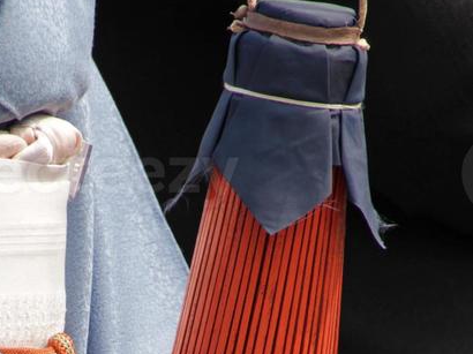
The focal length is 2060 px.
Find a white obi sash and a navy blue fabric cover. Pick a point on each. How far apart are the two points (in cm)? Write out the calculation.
White obi sash: at (14, 225), depth ~ 133.4 cm
Navy blue fabric cover: at (284, 132), depth ~ 128.3 cm
Offset across the image ~ 17.8 cm
Depth offset = 133.4 - 128.3 = 5.1 cm
Distance = sqrt(offset across the image**2 + depth offset**2) = sqrt(17.8**2 + 5.1**2) = 18.5 cm
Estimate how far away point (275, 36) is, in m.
1.284
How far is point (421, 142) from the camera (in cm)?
166.8
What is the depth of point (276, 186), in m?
1.284
